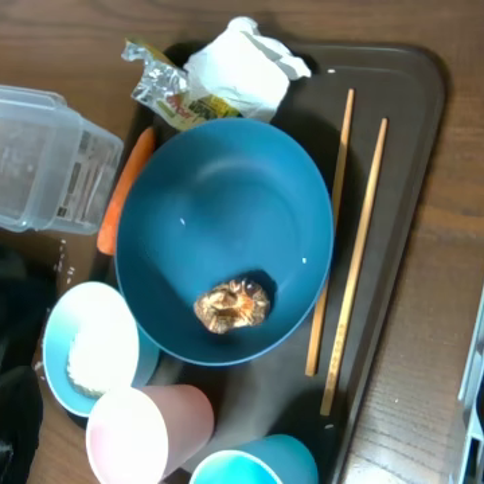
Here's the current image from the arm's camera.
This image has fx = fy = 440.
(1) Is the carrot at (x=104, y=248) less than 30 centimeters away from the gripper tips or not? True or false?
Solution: false
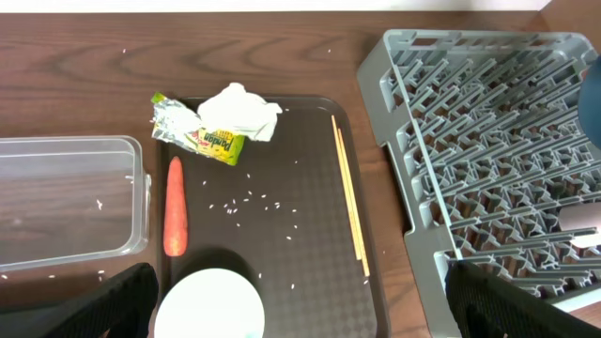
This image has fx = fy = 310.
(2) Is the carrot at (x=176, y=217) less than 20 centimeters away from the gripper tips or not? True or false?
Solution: false
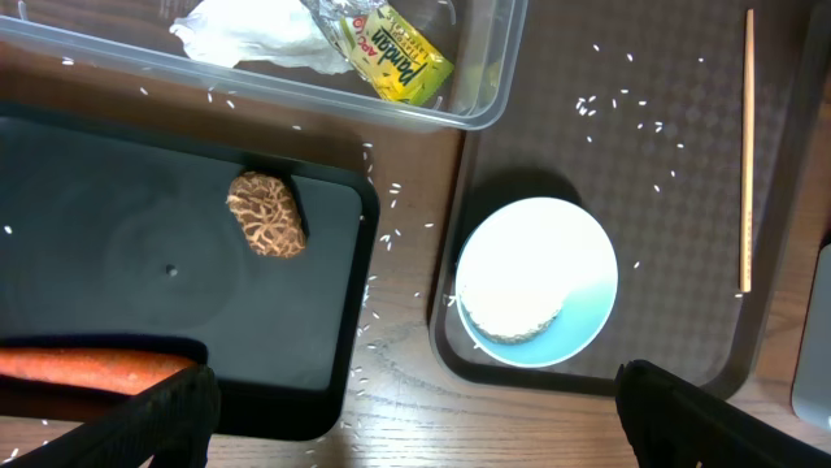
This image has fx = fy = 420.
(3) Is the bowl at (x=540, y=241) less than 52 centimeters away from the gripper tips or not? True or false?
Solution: true
